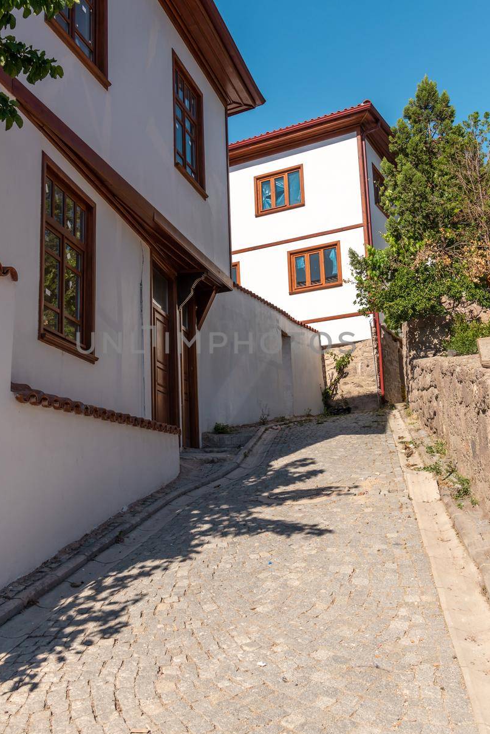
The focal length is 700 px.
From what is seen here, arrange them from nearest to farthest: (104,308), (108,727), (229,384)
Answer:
(108,727) → (104,308) → (229,384)

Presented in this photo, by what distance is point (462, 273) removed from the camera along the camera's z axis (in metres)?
12.8

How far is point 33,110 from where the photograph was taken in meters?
6.50

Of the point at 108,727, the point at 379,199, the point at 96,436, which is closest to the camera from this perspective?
the point at 108,727

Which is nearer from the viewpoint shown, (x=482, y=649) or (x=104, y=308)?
(x=482, y=649)

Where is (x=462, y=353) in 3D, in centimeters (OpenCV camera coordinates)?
(324, -21, 1062)

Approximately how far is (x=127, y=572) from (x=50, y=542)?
28.2 inches

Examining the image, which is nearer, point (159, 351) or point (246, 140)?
point (159, 351)

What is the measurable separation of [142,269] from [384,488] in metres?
4.29

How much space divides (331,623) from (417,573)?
3.34 ft

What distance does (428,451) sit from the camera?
885 cm

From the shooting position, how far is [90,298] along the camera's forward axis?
7.71m

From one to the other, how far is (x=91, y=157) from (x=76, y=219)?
0.70 m

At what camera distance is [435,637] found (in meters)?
4.06

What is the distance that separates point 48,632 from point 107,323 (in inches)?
169

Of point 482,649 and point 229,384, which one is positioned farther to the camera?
point 229,384

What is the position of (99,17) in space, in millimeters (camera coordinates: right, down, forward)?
(-1785, -4293, 8375)

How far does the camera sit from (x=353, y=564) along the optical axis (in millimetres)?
5350

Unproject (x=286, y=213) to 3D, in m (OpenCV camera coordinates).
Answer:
(1.18, -4.36, 19.78)

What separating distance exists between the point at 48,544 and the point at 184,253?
5768 mm

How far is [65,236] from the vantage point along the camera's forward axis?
7.25m

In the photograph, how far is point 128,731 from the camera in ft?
10.8

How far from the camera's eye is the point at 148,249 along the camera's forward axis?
383 inches
